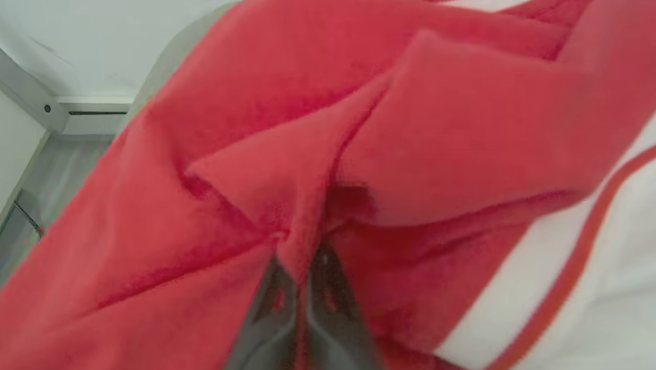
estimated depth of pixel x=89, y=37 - 58 centimeters.
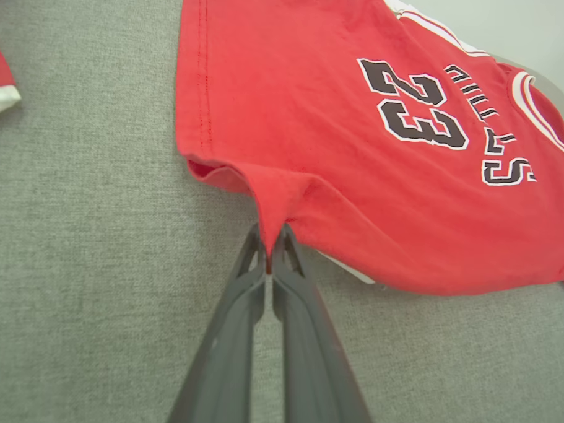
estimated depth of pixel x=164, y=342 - 11 centimeters.
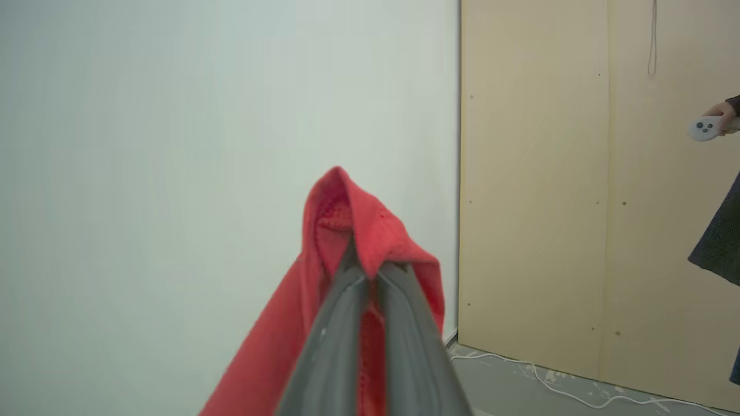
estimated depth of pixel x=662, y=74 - 79 centimeters.
